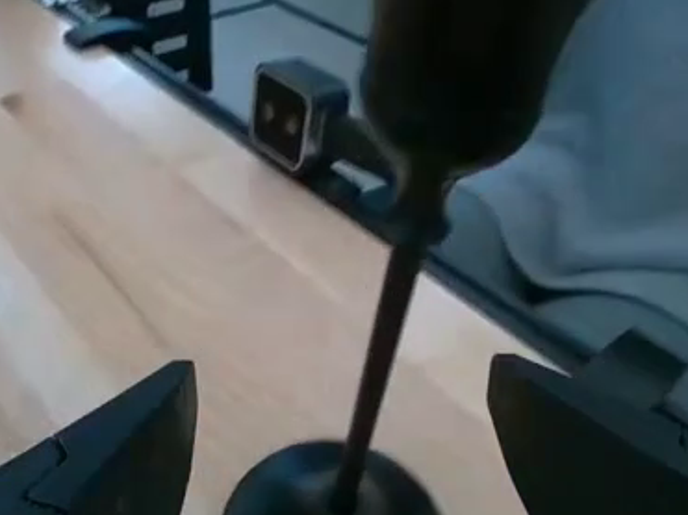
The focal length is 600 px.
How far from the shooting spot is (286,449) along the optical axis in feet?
0.67

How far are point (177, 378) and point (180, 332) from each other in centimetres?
15.6

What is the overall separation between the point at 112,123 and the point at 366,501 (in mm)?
280

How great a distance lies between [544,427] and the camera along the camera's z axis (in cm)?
9.0

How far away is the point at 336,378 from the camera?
232mm

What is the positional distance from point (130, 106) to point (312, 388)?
246 millimetres

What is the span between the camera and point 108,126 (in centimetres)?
35.7

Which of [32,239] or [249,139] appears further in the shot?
[249,139]

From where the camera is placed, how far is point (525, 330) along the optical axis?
263 mm

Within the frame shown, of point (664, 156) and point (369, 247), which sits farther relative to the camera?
point (664, 156)

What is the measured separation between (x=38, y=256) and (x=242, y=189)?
0.356 feet

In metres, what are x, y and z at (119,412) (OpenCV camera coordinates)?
(-0.031, 0.021, 0.078)

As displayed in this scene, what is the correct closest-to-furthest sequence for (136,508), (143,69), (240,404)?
(136,508) < (240,404) < (143,69)

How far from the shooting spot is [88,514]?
0.06 metres

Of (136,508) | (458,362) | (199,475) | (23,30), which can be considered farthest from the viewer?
(23,30)

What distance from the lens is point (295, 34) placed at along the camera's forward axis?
2.20 m

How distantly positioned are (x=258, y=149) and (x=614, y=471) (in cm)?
28.6

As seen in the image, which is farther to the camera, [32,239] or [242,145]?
[242,145]

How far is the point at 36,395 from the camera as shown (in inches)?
8.31

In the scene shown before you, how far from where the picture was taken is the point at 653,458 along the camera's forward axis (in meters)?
0.07

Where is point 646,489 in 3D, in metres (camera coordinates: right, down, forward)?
(0.034, 0.026, 0.070)

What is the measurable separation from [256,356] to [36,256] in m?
0.12

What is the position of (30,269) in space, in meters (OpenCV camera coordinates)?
(-0.143, 0.005, 0.260)
